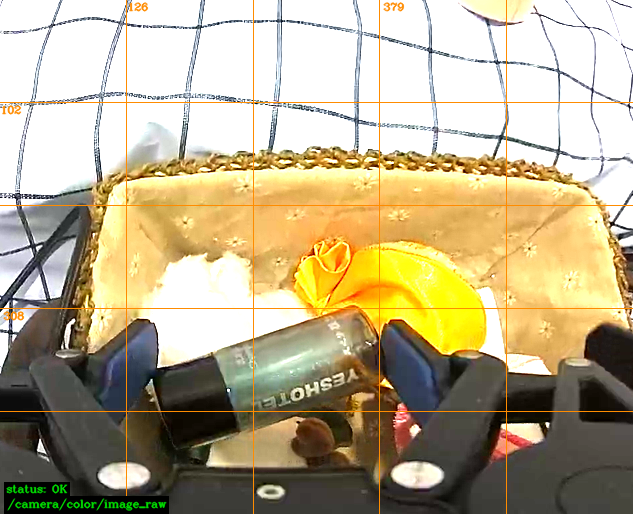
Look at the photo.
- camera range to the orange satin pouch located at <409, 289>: 196 mm
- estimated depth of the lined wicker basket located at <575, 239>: 221 mm
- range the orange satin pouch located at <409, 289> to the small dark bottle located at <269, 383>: 81 mm
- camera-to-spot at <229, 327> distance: 184 mm
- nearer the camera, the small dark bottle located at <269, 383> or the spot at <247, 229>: The small dark bottle located at <269, 383>
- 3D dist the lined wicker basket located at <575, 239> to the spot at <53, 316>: 227 mm
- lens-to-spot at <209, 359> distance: 138 mm
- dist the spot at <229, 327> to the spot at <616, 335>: 135 mm
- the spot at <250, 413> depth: 133 mm
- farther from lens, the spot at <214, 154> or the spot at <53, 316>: The spot at <214, 154>
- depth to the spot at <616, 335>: 133 mm
